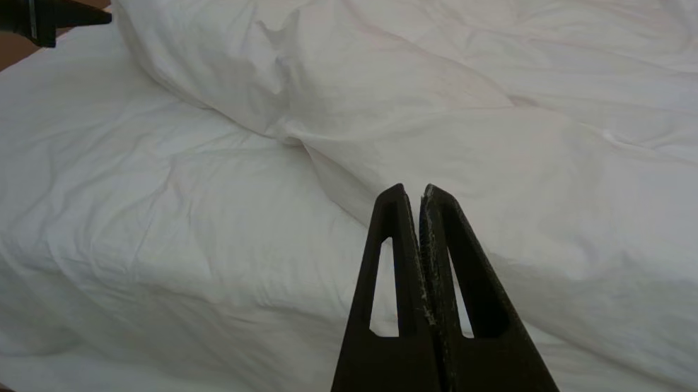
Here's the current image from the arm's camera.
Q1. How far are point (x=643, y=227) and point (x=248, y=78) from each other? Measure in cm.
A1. 42.0 centimetres

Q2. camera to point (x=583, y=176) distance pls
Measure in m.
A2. 0.393 metres

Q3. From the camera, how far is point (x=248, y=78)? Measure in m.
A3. 0.524 metres

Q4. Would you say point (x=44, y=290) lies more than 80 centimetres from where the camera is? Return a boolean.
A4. false

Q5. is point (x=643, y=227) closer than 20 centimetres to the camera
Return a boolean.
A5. false

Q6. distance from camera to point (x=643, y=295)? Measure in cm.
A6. 33.6 centimetres

